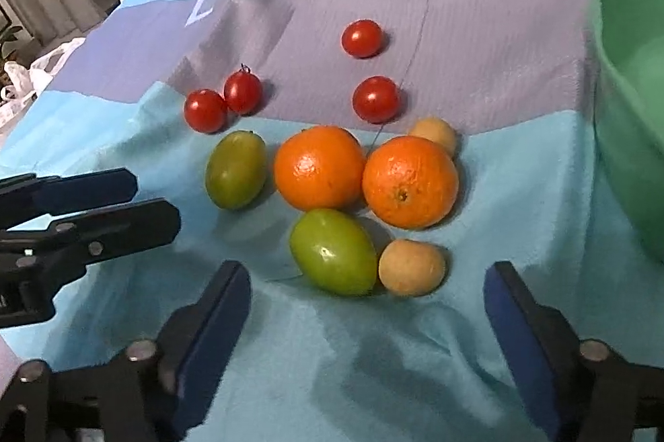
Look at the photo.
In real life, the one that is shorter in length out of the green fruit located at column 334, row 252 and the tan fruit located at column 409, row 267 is the tan fruit.
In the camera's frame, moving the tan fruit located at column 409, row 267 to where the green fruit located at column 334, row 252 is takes 3.0cm to the left, 0.5cm up and 0.6cm forward.
